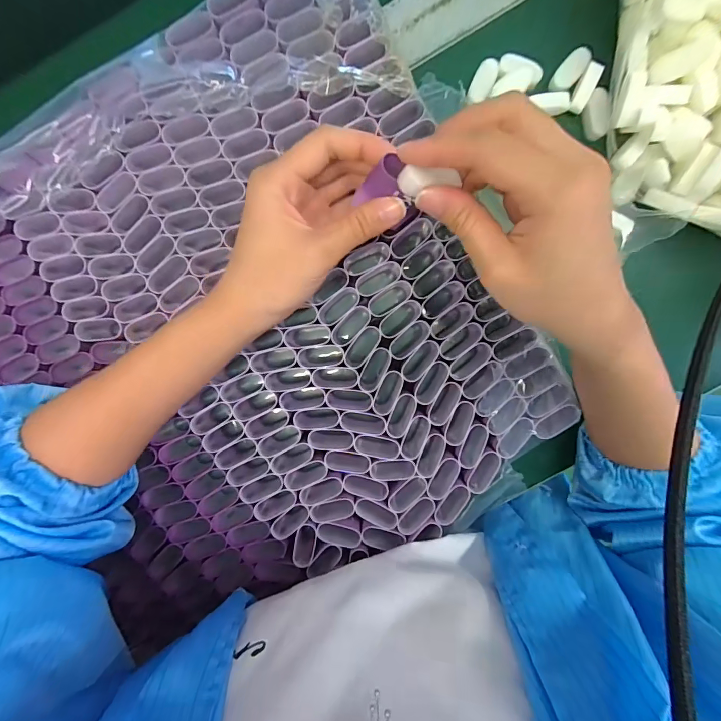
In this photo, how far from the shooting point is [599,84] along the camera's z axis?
0.940 feet

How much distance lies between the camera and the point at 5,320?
0.283 meters

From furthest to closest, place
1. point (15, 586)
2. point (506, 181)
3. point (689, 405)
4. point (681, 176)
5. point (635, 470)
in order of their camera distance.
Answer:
point (681, 176), point (635, 470), point (15, 586), point (506, 181), point (689, 405)

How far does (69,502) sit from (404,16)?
415 millimetres

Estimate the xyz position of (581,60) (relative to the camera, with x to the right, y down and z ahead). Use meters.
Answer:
(0.167, -0.227, 0.291)

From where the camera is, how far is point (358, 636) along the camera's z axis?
0.211 meters

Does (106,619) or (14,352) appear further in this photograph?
(14,352)

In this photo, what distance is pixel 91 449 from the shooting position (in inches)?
9.35

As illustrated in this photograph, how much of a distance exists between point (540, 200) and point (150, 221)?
0.259 meters

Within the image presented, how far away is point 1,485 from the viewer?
0.211 meters

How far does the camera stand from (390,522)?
29.2 cm

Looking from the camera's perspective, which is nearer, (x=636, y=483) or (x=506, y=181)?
(x=506, y=181)

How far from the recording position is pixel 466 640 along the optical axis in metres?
0.207

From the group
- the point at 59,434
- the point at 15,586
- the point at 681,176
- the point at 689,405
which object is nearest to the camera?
the point at 689,405

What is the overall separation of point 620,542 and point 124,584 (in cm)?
36.6

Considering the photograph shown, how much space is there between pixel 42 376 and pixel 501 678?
0.353 m

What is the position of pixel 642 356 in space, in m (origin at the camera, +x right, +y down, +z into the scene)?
(0.147, -0.002, 0.201)

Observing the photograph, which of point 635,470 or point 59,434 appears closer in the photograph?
point 59,434

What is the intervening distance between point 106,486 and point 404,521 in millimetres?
212

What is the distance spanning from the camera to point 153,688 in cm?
18.5

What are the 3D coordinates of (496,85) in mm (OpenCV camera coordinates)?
(103, -209, 292)

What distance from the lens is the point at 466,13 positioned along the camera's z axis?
297mm

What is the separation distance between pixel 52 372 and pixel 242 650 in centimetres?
23.6
